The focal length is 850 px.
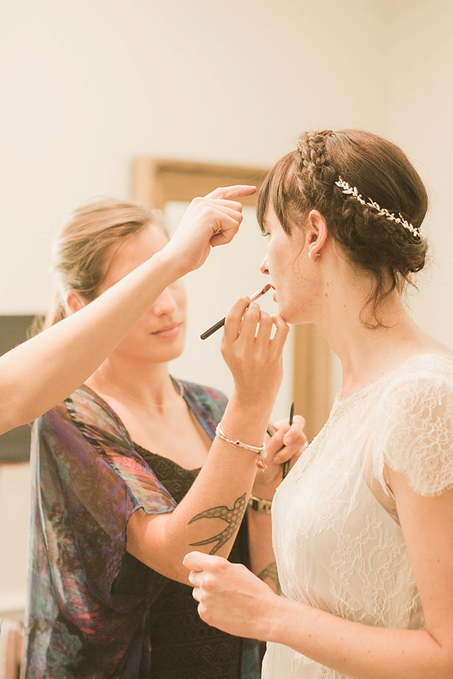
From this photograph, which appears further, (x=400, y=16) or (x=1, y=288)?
(x=400, y=16)

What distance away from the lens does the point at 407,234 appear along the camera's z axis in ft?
3.79

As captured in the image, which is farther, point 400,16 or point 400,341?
point 400,16

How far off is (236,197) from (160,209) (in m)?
1.36

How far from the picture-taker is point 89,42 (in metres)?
2.53

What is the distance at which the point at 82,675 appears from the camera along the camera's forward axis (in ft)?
4.67

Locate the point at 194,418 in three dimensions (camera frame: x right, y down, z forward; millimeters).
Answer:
(-58, 146, 1631)

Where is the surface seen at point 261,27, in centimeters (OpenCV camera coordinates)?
(12, -109, 289)

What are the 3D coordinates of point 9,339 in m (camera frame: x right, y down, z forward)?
(-0.58, 0.00, 2.36)

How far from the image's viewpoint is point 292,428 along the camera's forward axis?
1.47m

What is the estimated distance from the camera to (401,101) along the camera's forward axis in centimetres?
324

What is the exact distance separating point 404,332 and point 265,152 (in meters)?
1.92

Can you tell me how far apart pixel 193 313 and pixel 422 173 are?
113cm

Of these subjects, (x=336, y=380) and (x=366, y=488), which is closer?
(x=366, y=488)

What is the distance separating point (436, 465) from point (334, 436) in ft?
0.75

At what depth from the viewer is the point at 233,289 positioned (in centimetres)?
275

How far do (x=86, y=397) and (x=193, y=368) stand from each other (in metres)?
1.23

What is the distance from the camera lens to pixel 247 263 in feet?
9.05

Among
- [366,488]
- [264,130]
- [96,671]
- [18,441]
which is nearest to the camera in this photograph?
[366,488]

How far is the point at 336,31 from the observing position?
3.08 meters

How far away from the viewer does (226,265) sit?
8.92 feet

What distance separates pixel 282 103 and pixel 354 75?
38 centimetres

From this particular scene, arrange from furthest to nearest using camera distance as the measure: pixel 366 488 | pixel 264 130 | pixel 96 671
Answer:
pixel 264 130 > pixel 96 671 > pixel 366 488
